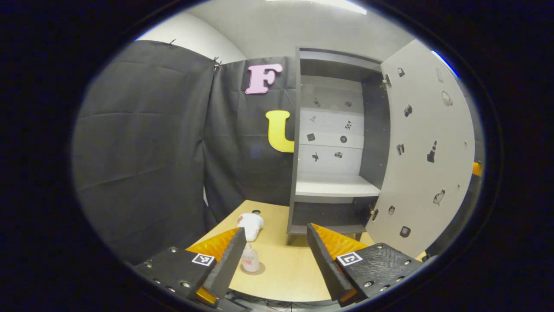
From the lens, the dark grey cabinet at <335, 143> is about 28 inches away.
Between pixel <215, 145> and pixel <293, 244>, the one that comes first in depth is pixel <293, 244>.
Pixel <198, 127> and pixel <351, 162> differ in depth, and the closer of them is pixel <351, 162>.
Along the depth axis, pixel <202, 134> lies beyond pixel <300, 225> by 18 inches.
Seen from the camera, pixel <299, 64> lies at a depth of 15 inches.
